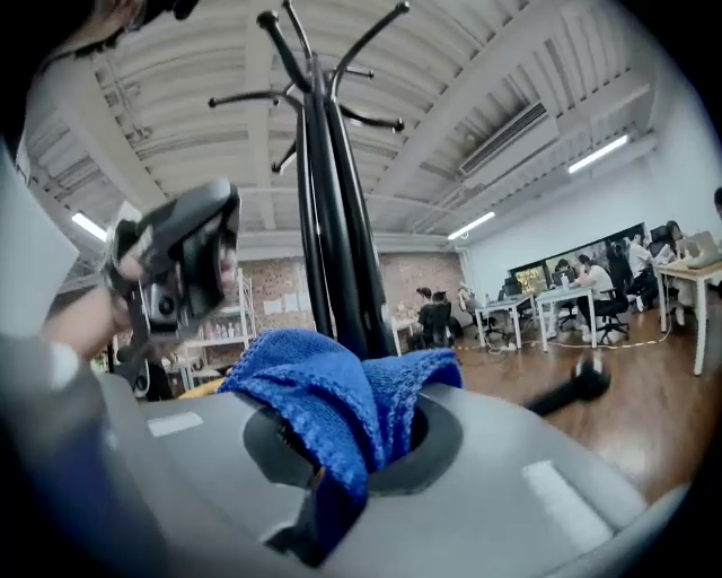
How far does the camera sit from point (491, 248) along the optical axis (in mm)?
4086

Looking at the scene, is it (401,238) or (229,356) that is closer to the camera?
(229,356)

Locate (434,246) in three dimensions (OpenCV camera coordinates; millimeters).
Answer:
(2374, -1170, 4907)

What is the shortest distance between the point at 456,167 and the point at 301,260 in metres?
3.418

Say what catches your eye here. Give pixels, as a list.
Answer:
- cloth (326, 396)
- pole (339, 247)

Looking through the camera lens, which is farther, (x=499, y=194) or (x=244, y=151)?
(x=499, y=194)

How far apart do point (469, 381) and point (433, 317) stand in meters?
1.071

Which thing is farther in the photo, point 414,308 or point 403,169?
point 414,308

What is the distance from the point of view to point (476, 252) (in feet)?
14.793

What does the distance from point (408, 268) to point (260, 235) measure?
355.9 cm

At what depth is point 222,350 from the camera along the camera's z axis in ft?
8.189

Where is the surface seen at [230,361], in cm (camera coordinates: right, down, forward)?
(-229.0, 139.4, 249.6)

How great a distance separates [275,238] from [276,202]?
664 millimetres

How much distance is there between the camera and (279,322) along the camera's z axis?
303.0 cm

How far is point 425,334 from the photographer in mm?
2666

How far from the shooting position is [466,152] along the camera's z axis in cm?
199.9

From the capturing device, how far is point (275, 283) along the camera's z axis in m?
3.157

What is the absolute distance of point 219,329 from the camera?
2.147 meters
